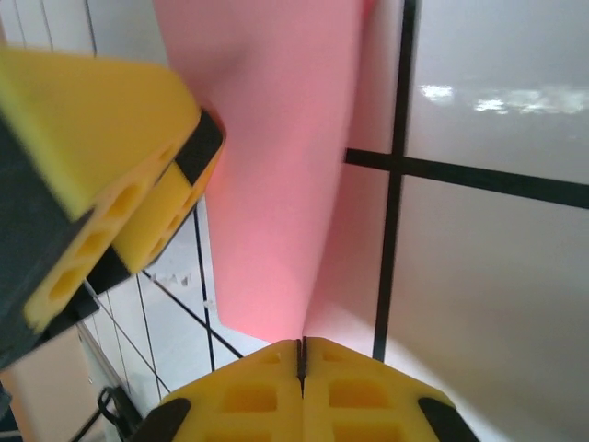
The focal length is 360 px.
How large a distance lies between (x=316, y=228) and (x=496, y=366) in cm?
5.6

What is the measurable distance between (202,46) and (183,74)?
0.67 inches

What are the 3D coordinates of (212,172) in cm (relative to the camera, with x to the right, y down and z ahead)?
(-3.1, -2.0, 13.8)

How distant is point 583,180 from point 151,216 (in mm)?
120

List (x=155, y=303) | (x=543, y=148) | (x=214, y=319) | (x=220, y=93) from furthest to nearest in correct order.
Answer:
(x=155, y=303) > (x=214, y=319) > (x=220, y=93) > (x=543, y=148)

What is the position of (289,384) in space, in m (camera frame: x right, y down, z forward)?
(-0.001, 0.030, 0.067)

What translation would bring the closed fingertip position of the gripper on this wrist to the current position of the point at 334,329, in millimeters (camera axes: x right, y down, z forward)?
(11, -2, 20)

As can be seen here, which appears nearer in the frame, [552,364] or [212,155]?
[552,364]

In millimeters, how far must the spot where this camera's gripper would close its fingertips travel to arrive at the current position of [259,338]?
59

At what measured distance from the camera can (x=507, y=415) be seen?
7.8 centimetres

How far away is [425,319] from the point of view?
0.286ft

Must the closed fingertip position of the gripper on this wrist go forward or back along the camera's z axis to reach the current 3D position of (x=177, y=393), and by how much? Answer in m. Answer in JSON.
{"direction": "back", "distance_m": 0.027}

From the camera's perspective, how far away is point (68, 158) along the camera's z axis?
66mm

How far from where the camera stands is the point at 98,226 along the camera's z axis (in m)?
0.08

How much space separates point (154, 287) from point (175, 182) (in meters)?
0.14

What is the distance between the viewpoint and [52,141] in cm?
6.5

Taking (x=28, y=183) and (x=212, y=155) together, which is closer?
(x=28, y=183)

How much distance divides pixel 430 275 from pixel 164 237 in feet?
0.33

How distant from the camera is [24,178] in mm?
64

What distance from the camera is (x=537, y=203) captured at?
2.51 inches

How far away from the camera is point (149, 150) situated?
0.255ft

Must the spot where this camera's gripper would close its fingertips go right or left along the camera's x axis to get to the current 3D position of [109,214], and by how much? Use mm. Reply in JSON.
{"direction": "left", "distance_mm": 44}

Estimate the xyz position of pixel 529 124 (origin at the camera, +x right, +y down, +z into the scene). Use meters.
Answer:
(0.040, -0.017, 0.062)

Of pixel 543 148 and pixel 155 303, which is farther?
pixel 155 303

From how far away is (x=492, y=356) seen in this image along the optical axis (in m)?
0.08

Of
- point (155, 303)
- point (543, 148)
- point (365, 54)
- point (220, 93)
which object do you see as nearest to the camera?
point (543, 148)

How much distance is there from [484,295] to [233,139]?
9.0cm
